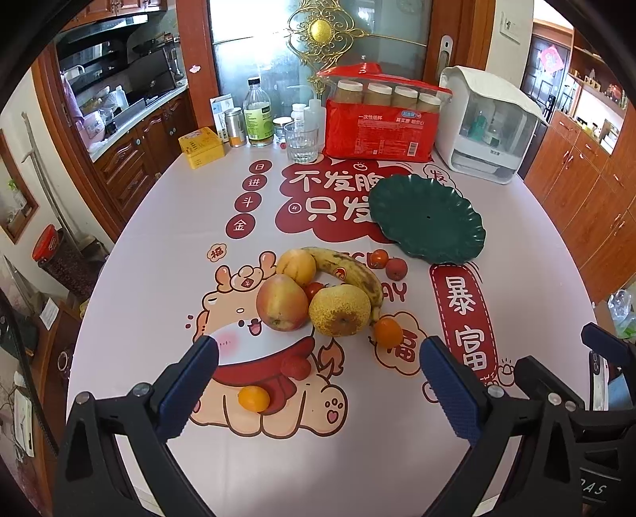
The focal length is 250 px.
what is distance of the rough yellow pear at (x=340, y=310) to the camera

About 26 centimetres from the camera.

Where along the depth axis is the white lidded cabinet at (x=488, y=123), counting from the camera?

It's 42 centimetres away.

How far does the camera sit from the tiny kumquat at (x=253, y=398)?

The camera is 24 centimetres from the tiny kumquat at (x=253, y=398).

Tell me how far into the scene point (x=481, y=338) sits, measured from the camera.

30 centimetres from the camera.

How far away from the viewer does the red-yellow apple at (x=282, y=302) sit?

Approximately 27 centimetres.

distance from camera to the yellow box at (x=200, y=146)?

Looks like 54 centimetres.

Less than 50 centimetres between the lens and the spotted banana at (x=349, y=272)?

Yes

Please tell me the depth of point (x=229, y=86) as seen from the camera.

Maybe 54 centimetres.

